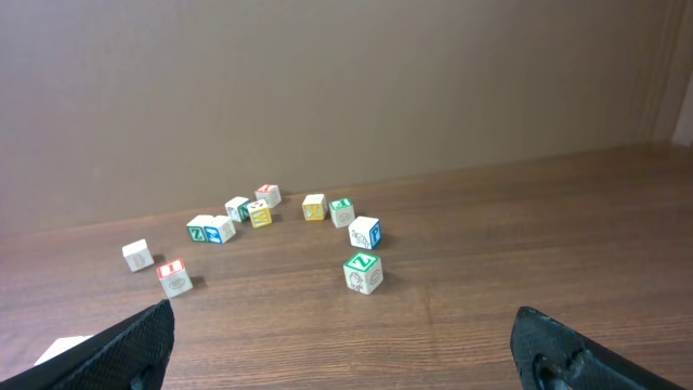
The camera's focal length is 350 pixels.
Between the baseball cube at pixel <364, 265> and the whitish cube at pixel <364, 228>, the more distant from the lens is the whitish cube.
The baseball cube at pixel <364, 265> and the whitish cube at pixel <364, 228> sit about 3 in from each other.
